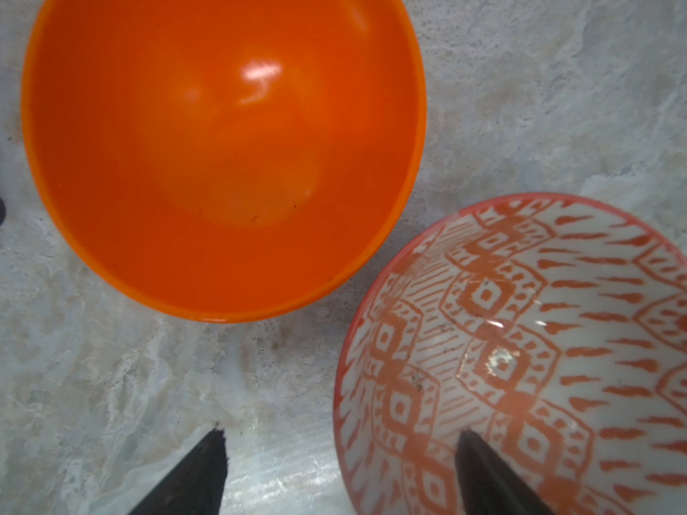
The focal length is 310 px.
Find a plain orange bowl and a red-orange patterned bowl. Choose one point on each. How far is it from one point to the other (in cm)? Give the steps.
Plain orange bowl: at (223, 128), depth ≈ 11.7 cm
Red-orange patterned bowl: at (539, 328), depth ≈ 13.1 cm
Difference across the image ≈ 15.0 cm
Depth difference = 13.1 − 11.7 = 1.4 cm
Total distance = √(difference across the image² + depth difference²) = √(15.0² + 1.4²) = 15.1 cm
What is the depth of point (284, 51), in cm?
11.1
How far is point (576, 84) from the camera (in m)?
0.145
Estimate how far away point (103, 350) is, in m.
0.145
